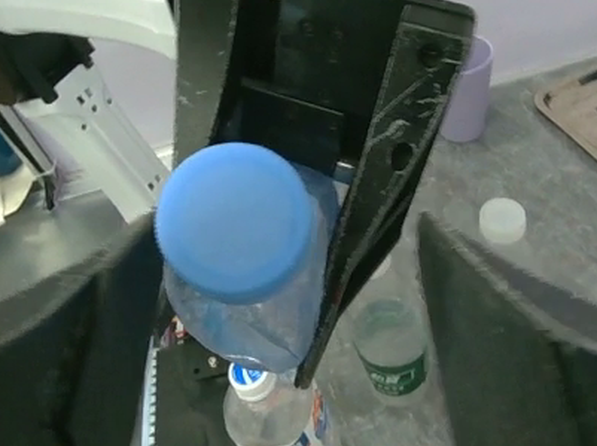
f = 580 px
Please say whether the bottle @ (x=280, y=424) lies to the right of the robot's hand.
no

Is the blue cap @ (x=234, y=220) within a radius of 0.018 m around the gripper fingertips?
no

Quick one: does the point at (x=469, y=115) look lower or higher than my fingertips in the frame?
higher

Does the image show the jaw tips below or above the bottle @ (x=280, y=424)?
above

